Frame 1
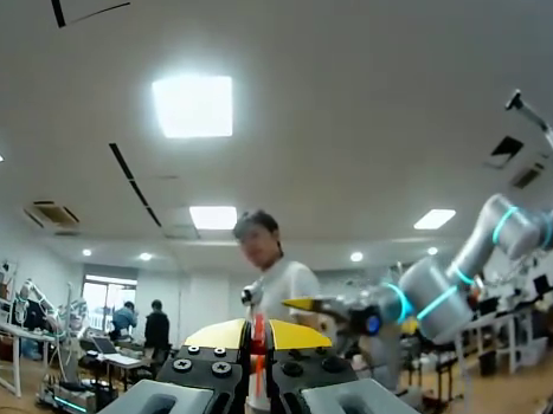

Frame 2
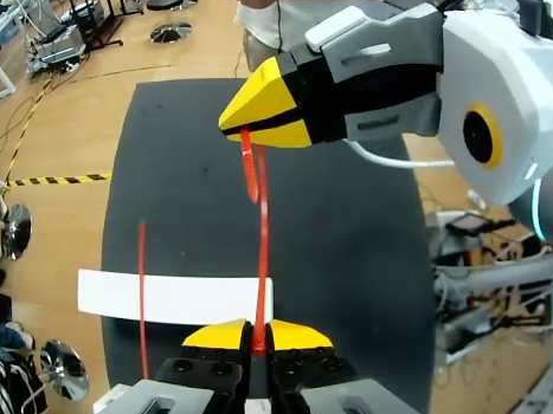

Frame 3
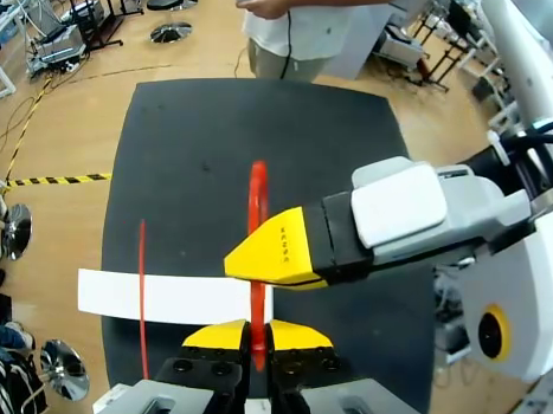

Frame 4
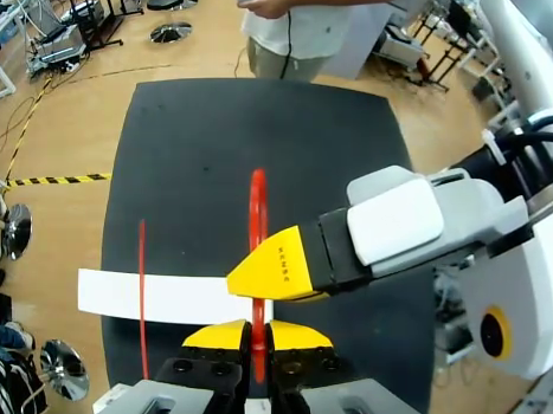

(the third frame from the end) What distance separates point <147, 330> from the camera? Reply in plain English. Looks like 0.35 m.
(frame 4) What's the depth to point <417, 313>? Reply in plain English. 0.45 m from the camera.
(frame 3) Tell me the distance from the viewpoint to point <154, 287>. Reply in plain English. Roughly 0.28 m from the viewpoint.
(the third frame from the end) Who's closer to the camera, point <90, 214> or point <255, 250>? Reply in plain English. Point <255, 250>, by the look of it.
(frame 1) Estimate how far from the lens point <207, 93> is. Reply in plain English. 1.64 m from the camera.
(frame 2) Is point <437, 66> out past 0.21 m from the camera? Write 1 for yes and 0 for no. 0
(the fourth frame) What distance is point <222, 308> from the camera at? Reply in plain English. That's 0.29 m.
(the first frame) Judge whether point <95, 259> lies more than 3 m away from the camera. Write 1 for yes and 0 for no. 1
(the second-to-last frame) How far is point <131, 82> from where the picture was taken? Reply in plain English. It's roughly 1.42 m from the lens.
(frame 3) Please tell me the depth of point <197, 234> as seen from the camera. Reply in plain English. About 0.42 m from the camera.
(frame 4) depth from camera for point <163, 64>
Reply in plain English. 1.52 m from the camera.
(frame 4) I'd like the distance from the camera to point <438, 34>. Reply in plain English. Roughly 2.59 m.
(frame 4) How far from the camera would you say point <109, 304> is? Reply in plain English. Maybe 0.26 m.
